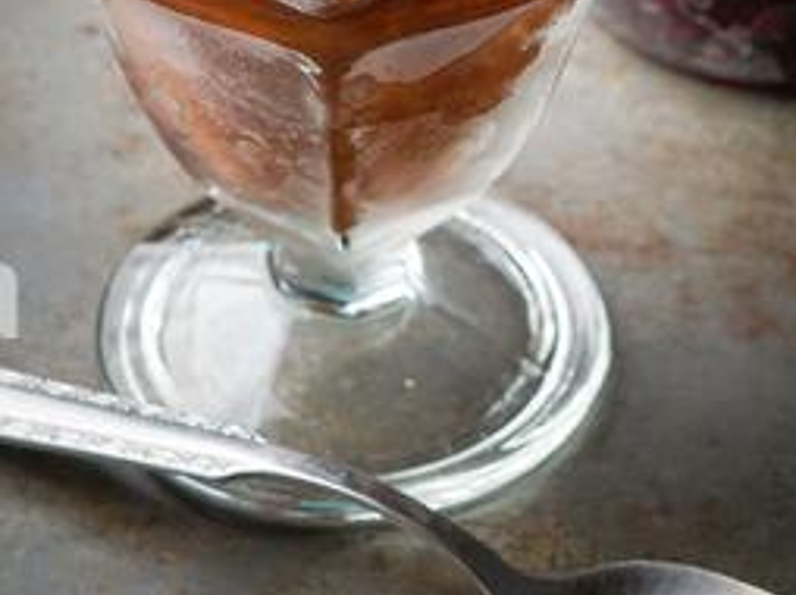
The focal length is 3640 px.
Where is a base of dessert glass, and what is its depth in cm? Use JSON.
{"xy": [377, 364], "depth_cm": 44.0}
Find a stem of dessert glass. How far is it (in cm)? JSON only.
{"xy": [346, 277], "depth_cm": 44.0}
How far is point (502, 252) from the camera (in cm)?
45.7
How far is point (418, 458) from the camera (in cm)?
42.6
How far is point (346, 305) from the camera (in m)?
0.445
